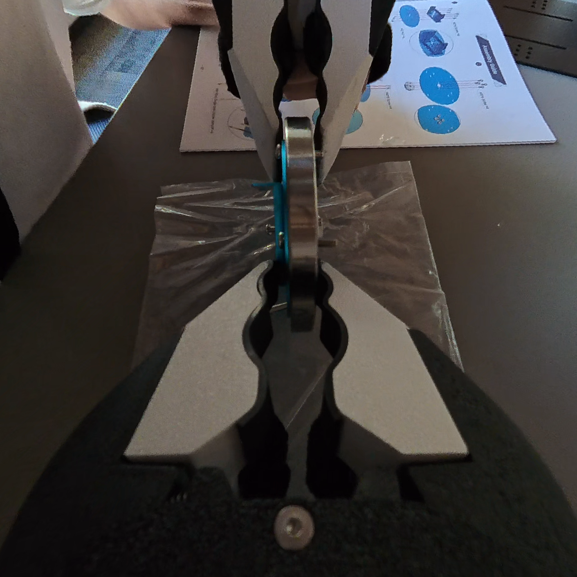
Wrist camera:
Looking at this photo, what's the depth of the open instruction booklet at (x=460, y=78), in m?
0.289m
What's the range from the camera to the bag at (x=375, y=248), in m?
0.209m
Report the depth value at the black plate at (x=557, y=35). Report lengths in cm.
31.4cm
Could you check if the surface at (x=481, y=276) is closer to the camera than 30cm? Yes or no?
Yes
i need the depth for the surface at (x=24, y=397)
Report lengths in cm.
17.3cm
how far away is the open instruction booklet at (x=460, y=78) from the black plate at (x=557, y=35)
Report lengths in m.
0.126m
